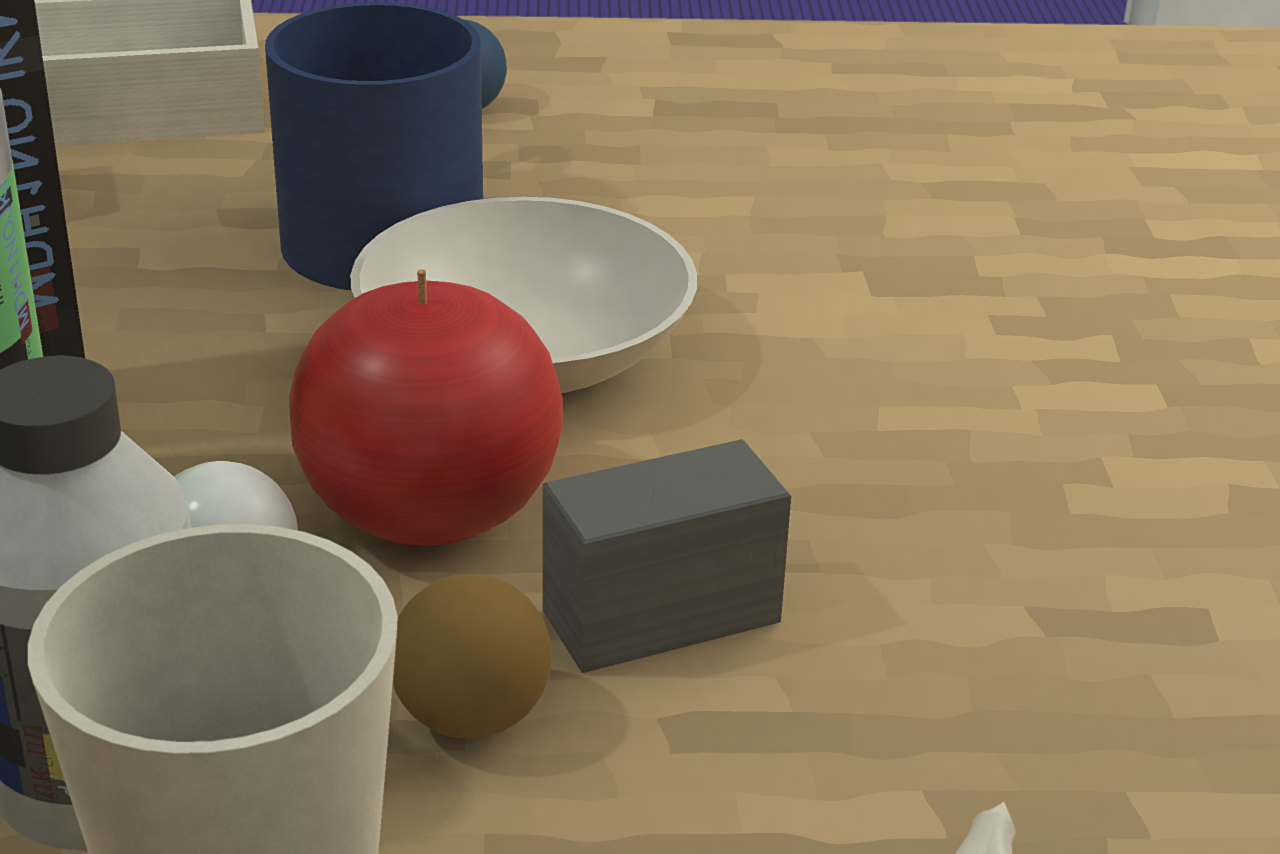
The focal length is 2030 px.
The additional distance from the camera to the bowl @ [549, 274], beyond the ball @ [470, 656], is 22.0 centimeters.
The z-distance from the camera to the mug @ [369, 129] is 70.1 centimeters.
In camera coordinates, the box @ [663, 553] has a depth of 54.8 centimeters.
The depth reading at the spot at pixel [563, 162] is 83.1 centimeters.
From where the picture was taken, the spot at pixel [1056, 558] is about 61.1 centimeters away.
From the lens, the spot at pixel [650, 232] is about 71.6 centimeters away.
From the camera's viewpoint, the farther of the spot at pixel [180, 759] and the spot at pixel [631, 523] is the spot at pixel [631, 523].
